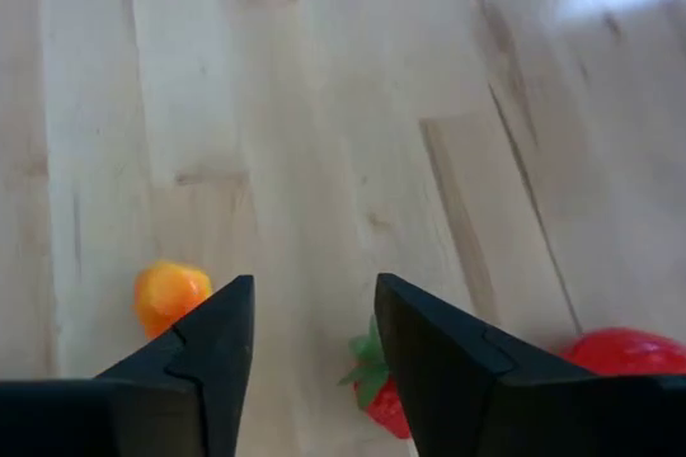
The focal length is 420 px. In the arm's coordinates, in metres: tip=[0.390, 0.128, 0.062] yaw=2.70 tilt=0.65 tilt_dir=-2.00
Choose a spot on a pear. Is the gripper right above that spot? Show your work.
Pear: pixel (170, 295)
Spot straight below the gripper: (310, 317)
Gap right in the picture ≈ -0.052 m
Gap up in the picture ≈ 0.005 m
Picture right, in the arm's axes = (cos(yaw), sin(yaw)) = (cos(2.70), sin(2.70)) = (-0.904, 0.427)
Picture up, in the arm's axes = (-sin(yaw), cos(yaw)) = (-0.427, -0.904)
Move = gap right · picture right + gap up · picture up = -0.052 · (-0.904, 0.427) + 0.005 · (-0.427, -0.904) = (0.045, -0.027) m
New position = tip + move = (0.390, 0.128) + (0.045, -0.027) = (0.435, 0.101) m
Length of the move = √(0.045² + (-0.027)²) = 0.052 m
Lined up (within 0.02 m)? 0.052 ≥ 0.02, so no
